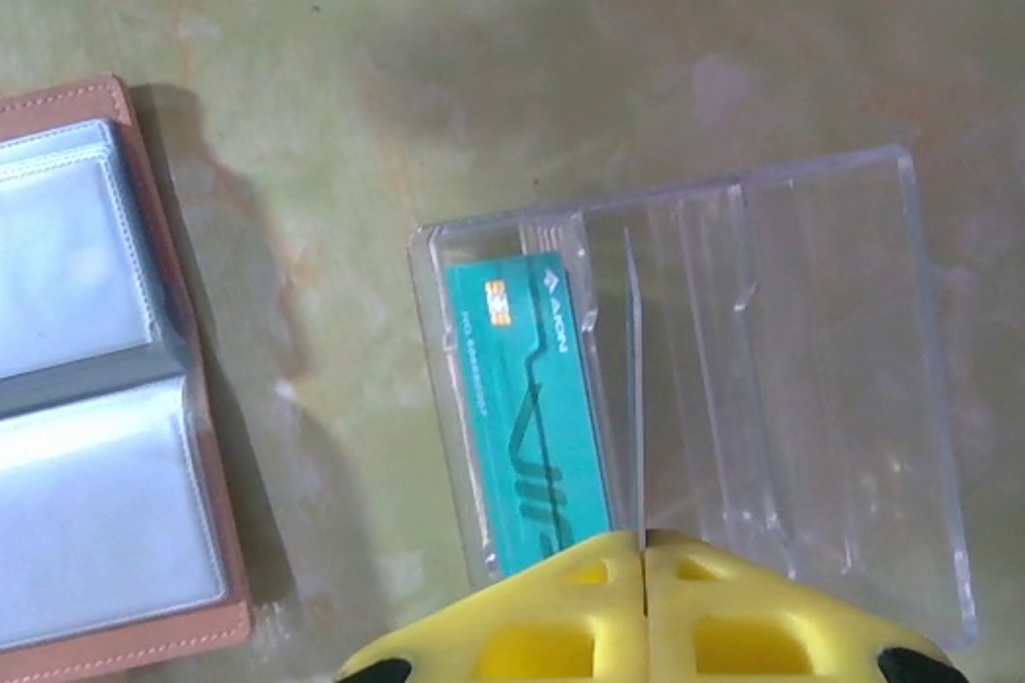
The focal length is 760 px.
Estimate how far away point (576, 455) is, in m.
0.173
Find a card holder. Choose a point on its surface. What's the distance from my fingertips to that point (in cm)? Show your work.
Where the fingertips would meet: pixel (643, 569), depth ≈ 9.3 cm
Card holder: pixel (122, 574), depth ≈ 20.3 cm
Ahead = object depth - fingertip depth = 20.3 - 9.3 = 11.0 cm
Right of the fingertips ≈ -13.9 cm
Down from the fingertips ≈ 4.5 cm
Straight-line distance = sqrt(ahead^2 + right^2 + down^2) = sqrt(11.0^2 + (-13.9)^2 + 4.5^2) = 18.3 cm
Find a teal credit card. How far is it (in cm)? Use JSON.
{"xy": [527, 398], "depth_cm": 18.1}
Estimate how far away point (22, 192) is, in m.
0.199
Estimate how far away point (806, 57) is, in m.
0.208
